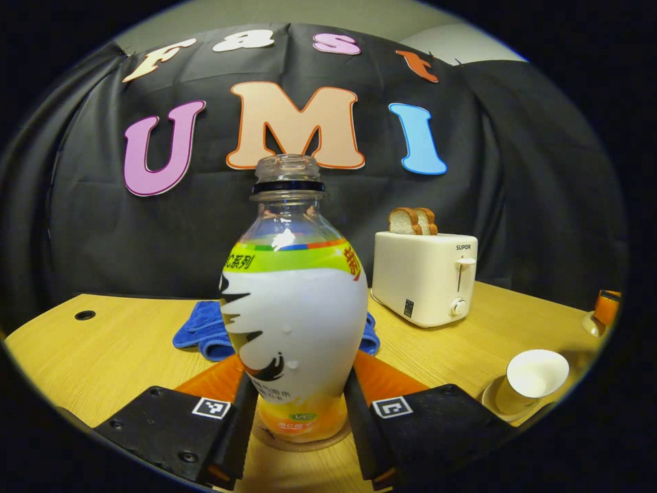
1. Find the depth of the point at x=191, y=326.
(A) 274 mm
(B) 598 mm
(A) 274 mm
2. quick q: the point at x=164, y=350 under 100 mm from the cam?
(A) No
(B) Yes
(A) No
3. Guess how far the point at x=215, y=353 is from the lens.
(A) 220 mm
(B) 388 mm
(A) 220 mm
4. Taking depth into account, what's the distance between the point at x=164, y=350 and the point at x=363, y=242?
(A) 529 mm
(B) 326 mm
(A) 529 mm
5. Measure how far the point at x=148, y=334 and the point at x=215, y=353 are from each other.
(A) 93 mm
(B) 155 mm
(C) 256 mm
(B) 155 mm
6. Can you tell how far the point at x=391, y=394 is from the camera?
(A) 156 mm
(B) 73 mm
(B) 73 mm
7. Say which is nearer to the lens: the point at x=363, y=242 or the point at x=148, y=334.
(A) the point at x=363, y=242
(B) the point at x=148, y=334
(B) the point at x=148, y=334
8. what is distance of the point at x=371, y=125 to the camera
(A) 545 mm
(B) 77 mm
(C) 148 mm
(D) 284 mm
(A) 545 mm
